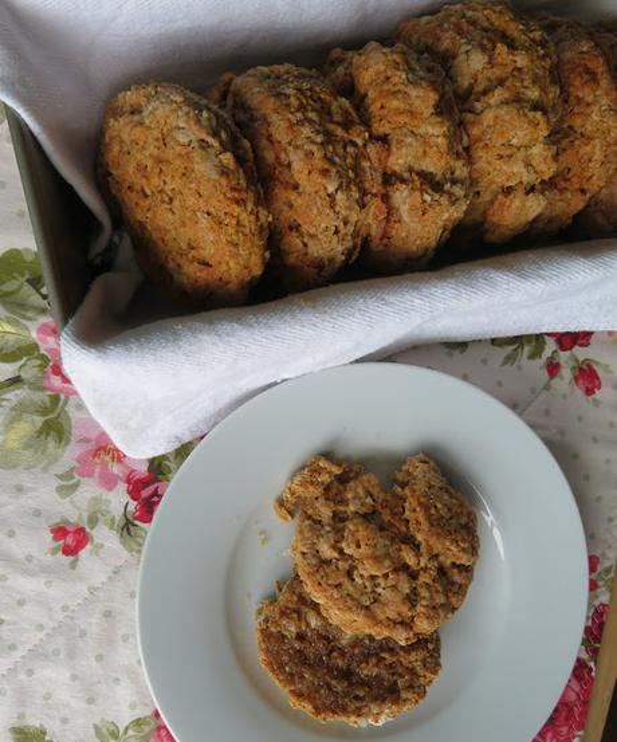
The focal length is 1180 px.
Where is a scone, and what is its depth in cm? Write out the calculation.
Location: (405, 152)
Edges: (386, 47), (424, 262)
Apparent size = sqrt((424 - 386)^2 + (262 - 47)^2) = 218 px
Physical size ≈ 7.0 cm
Distance from the camera = focal length * physical size / apparent size = 1180 * 7.0 / 218 = 37.9 cm
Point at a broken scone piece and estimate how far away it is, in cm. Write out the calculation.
Location: (381, 546)
Edges: (287, 487), (462, 597)
Apparent size = sqrt((462 - 287)^2 + (597 - 487)^2) = 207 px
Physical size ≈ 7.2 cm
Distance from the camera = focal length * physical size / apparent size = 1180 * 7.2 / 207 = 41.0 cm
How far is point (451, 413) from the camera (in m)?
0.417
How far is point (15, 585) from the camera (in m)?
0.424
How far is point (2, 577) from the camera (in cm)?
42.3
